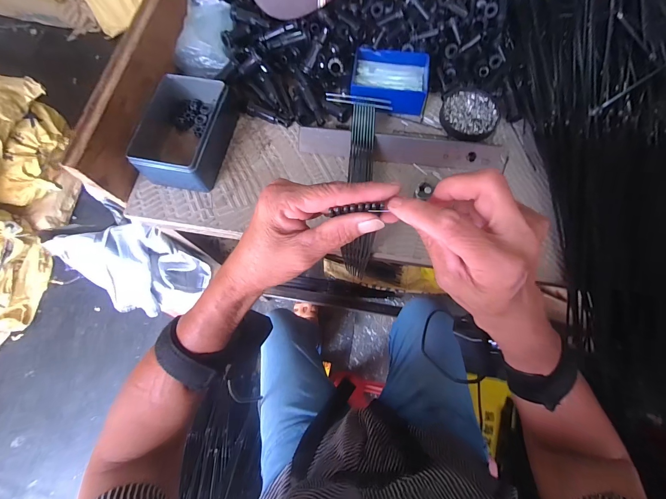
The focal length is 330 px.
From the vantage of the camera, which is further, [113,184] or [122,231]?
[122,231]

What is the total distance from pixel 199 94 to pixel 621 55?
58.4 centimetres

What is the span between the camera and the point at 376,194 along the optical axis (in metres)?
0.208

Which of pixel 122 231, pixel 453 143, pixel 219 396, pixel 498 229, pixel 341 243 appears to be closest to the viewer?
pixel 498 229

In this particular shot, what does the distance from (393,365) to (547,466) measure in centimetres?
36.9

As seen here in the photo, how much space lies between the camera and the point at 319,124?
1.625ft

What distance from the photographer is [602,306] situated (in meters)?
0.387

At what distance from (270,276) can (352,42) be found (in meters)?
0.434

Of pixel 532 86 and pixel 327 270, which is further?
pixel 327 270

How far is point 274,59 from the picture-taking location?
51.0 centimetres

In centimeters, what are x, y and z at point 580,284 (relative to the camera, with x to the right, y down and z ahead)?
(30.3, 4.3, 39.8)

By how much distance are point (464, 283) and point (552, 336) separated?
116 mm

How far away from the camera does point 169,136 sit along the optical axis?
0.498m

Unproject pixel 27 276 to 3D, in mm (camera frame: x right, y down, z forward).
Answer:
(-1100, 98, 1172)

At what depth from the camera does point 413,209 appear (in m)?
0.197

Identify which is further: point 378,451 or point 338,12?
point 338,12

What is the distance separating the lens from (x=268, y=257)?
0.223m

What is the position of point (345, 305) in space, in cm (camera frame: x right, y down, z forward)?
(4.5, 20.3, 118.8)

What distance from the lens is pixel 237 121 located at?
20.08 inches

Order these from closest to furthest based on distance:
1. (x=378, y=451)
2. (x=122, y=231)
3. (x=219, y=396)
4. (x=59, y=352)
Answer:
(x=378, y=451), (x=122, y=231), (x=219, y=396), (x=59, y=352)

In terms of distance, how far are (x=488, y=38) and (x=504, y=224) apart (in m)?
0.457

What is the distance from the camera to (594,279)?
390mm

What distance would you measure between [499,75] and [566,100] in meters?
0.108
